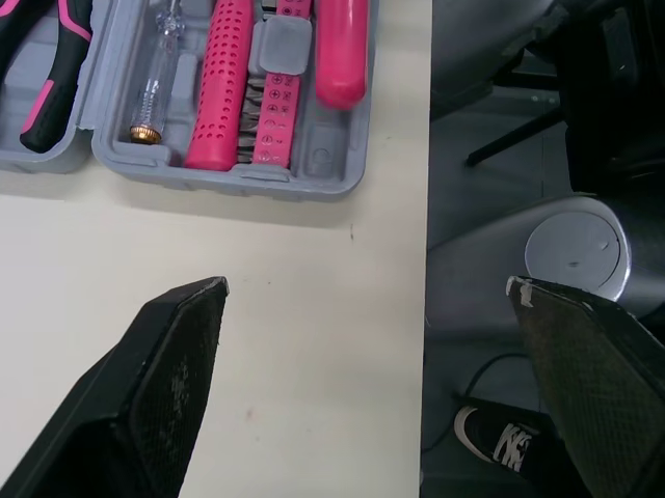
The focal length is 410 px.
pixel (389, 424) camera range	17.6cm
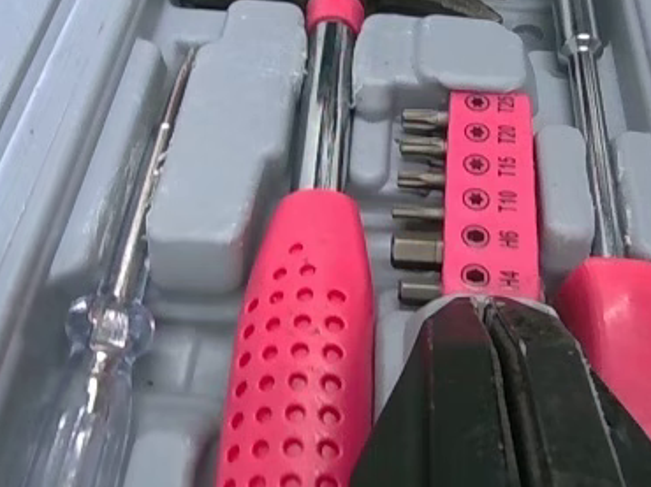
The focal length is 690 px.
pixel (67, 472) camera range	10.0cm
